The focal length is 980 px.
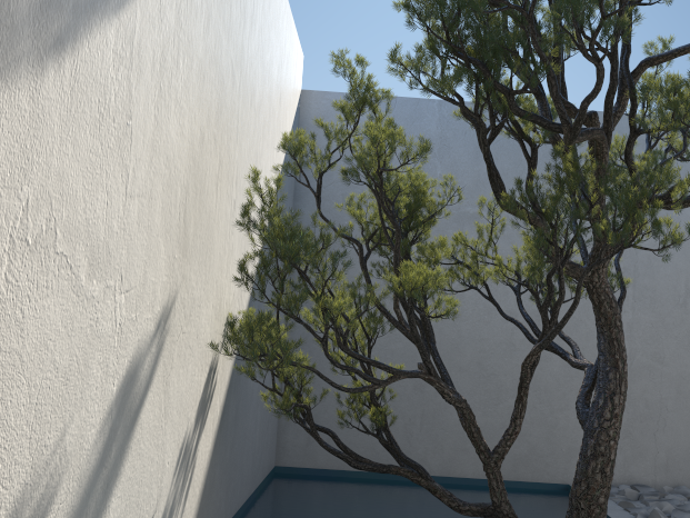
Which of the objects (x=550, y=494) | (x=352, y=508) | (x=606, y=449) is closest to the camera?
(x=606, y=449)

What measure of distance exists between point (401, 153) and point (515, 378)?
3937 millimetres

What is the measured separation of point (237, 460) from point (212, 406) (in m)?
0.95

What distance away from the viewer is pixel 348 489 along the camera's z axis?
256 inches

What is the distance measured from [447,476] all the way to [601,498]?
10.1 feet

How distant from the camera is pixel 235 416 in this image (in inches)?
195

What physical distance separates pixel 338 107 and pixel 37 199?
254 centimetres

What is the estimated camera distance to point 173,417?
3471 mm

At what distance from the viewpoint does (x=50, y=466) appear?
2.19m

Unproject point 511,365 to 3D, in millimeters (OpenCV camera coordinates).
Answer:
(1219, 775, 7096)

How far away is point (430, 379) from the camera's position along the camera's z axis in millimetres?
3886

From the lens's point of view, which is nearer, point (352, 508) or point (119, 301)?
point (119, 301)

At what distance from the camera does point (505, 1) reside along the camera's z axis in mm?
3205

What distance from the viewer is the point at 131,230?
9.09 feet

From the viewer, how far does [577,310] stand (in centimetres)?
711

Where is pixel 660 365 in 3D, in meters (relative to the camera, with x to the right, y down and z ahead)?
(2.32, 0.78, 7.06)

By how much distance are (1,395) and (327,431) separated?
2548 mm

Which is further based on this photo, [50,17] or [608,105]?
[608,105]

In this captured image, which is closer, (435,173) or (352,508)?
(352,508)

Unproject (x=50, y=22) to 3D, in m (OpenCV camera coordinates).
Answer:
(-0.59, -0.47, 2.06)

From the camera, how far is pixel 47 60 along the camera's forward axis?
6.72ft

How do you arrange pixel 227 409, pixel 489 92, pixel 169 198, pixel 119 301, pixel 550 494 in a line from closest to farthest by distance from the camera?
pixel 119 301 → pixel 169 198 → pixel 489 92 → pixel 227 409 → pixel 550 494

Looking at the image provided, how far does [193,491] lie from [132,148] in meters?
1.72
